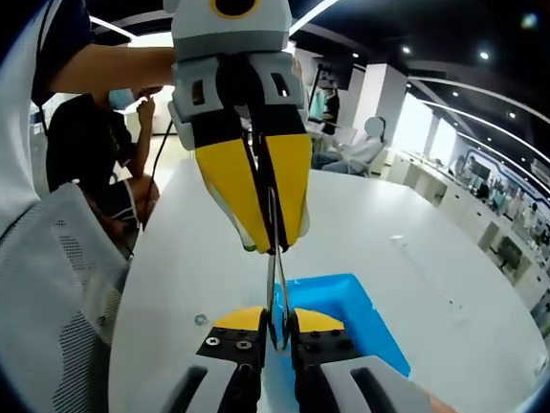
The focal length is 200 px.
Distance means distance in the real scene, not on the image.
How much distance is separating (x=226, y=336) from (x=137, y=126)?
413.3cm

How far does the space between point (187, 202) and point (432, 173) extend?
3182mm

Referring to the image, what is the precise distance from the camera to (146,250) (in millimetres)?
283

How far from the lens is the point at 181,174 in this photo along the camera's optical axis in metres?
0.557

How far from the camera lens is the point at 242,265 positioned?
1.004 feet

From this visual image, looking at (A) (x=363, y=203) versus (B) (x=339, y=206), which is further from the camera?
(A) (x=363, y=203)

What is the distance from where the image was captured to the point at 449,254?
0.444 metres

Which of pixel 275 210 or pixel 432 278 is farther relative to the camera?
pixel 432 278

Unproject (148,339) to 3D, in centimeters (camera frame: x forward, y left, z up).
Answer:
(16.3, 14.9, -15.2)

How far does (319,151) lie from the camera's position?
238.6 cm

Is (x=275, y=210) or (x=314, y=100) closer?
(x=275, y=210)

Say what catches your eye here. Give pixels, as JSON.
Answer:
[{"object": "tweezers", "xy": [274, 270]}]

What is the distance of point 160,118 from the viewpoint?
3.481m

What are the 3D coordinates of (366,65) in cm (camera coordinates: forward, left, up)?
(340.2, -202.3, 321.5)

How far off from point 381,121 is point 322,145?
80.6 centimetres

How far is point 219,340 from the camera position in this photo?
0.223 ft

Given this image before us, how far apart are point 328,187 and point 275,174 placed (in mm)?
628

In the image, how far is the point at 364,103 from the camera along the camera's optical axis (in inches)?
142.97
